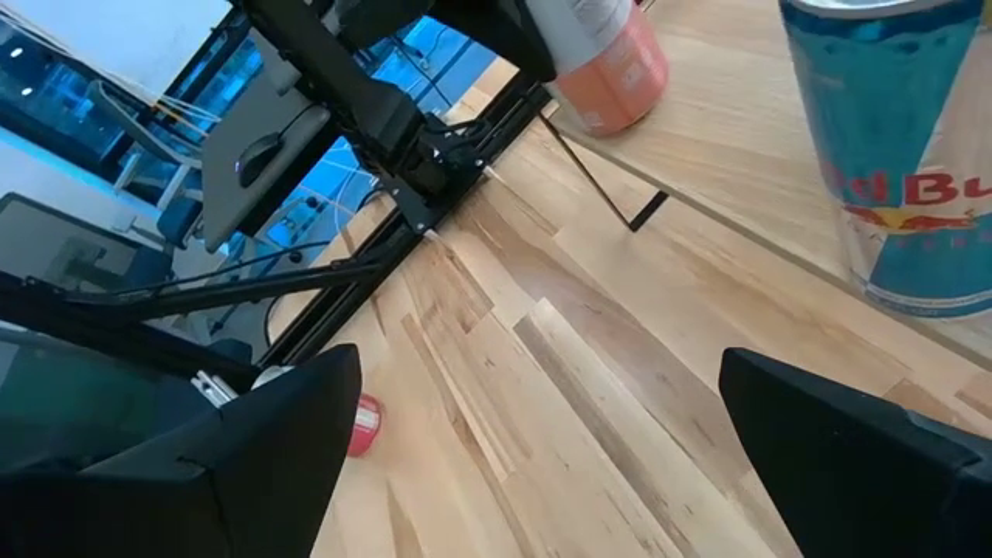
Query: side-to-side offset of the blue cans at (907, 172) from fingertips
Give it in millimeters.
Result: 84 millimeters right or so.
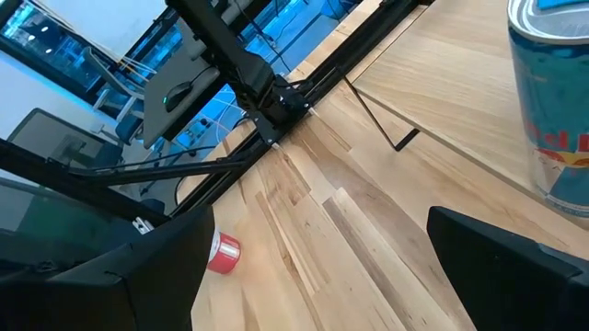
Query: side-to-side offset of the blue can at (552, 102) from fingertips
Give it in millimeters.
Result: 84 millimeters right or so.
